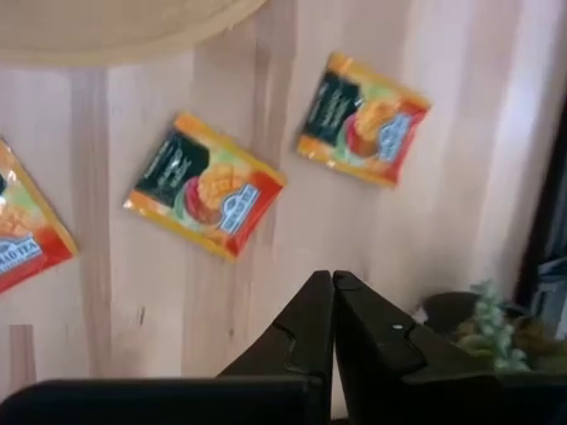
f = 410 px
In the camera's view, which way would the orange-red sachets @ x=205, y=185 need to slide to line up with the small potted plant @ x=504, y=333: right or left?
Right.
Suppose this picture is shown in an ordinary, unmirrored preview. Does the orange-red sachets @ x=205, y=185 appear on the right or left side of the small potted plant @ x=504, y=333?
Left.
